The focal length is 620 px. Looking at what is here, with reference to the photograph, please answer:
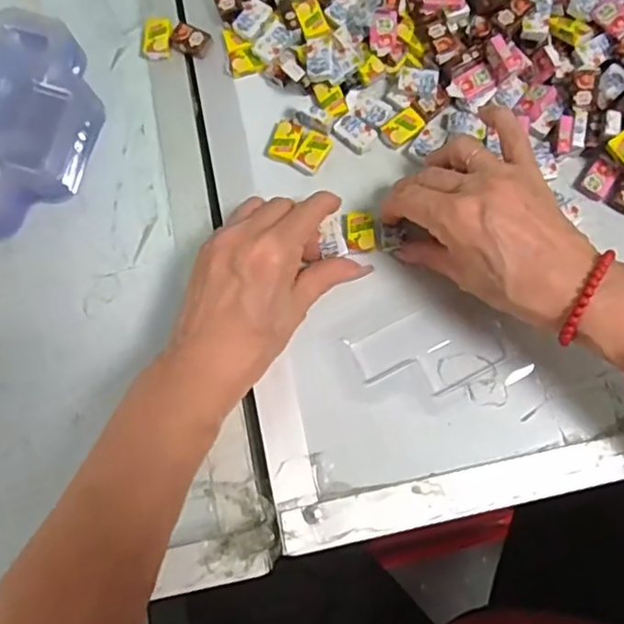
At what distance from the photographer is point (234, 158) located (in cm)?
40.7

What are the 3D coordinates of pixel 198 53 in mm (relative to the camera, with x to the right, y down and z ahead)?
(-77, -176, 415)

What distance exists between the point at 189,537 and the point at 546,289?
241mm

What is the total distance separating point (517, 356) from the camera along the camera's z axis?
368 mm

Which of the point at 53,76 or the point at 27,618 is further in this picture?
the point at 53,76

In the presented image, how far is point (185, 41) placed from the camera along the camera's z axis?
0.413m

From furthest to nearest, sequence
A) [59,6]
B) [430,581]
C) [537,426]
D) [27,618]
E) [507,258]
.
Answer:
[430,581]
[59,6]
[537,426]
[507,258]
[27,618]

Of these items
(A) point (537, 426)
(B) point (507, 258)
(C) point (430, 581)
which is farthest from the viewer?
(C) point (430, 581)

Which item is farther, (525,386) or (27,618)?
(525,386)

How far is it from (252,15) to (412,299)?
21.9 cm

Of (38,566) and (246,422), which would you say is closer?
(38,566)

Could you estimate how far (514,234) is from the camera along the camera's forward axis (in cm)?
30.1

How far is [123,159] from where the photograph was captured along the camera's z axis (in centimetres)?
41.6

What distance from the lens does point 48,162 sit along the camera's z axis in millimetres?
385

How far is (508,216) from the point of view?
304 millimetres

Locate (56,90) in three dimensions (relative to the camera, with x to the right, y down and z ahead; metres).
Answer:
(-0.160, -0.140, 0.393)

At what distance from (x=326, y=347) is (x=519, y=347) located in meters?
0.116

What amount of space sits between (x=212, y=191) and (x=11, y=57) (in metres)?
0.148

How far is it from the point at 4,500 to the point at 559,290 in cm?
33.5

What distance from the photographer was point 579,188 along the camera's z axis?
1.251 ft

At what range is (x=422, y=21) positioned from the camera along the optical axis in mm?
387

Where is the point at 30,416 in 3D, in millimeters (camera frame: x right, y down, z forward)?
(-169, 62, 395)

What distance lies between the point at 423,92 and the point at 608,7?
0.129m
